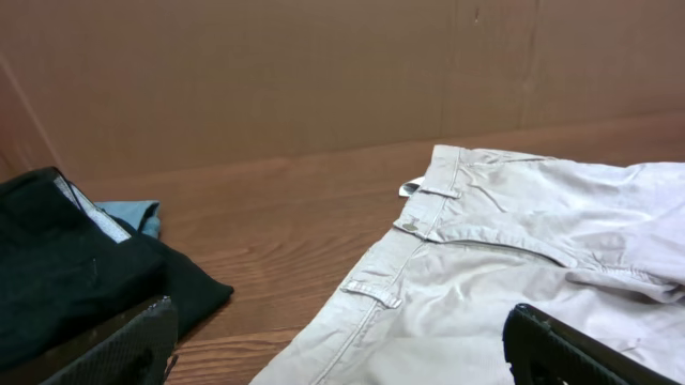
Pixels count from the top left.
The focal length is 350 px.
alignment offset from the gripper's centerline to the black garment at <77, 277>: 208 mm to the left, then 105 mm down.
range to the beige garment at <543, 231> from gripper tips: 321 mm.
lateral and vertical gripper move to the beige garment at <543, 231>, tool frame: 200 mm to the right, then 114 mm down.
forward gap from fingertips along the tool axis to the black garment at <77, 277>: 141 mm.
